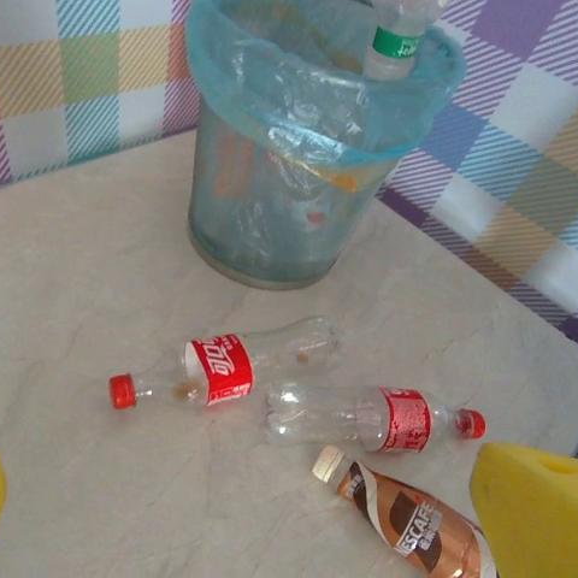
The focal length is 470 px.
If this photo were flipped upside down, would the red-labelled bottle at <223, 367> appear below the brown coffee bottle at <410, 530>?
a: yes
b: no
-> a
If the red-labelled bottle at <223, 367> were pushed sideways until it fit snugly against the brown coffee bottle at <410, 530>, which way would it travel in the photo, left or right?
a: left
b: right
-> b
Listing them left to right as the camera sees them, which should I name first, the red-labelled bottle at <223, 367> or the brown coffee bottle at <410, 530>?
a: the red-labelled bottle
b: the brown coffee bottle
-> a
